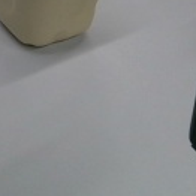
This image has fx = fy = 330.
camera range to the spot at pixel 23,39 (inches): 10.9
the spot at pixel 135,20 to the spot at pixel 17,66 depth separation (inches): 3.6
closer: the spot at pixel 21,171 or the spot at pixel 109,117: spot at pixel 21,171
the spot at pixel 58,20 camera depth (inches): 10.7
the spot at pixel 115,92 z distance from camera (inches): 10.9
